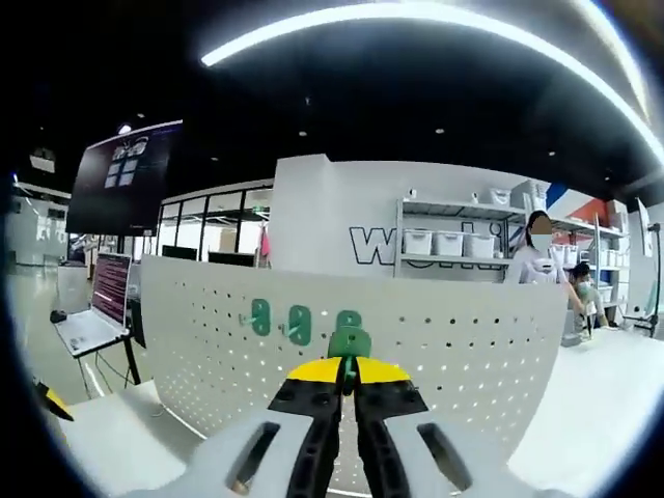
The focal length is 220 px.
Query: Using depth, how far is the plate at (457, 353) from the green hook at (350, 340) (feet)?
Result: 0.5 ft
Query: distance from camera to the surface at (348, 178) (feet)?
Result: 9.3 ft
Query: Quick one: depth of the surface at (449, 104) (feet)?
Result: 5.3 ft
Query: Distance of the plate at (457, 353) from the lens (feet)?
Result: 0.6 ft
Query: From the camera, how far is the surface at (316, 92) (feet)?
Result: 5.7 ft
